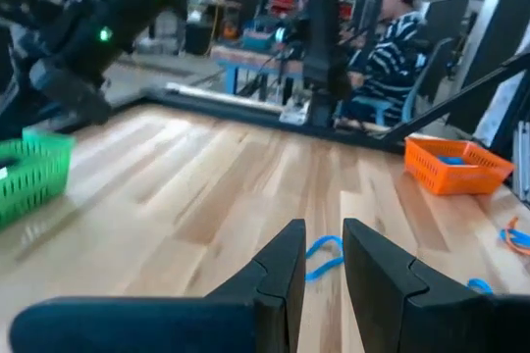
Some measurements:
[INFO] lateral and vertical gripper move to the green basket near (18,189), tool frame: Left by 10.4 in / down by 2.0 in.
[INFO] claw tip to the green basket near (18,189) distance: 12.4 in.
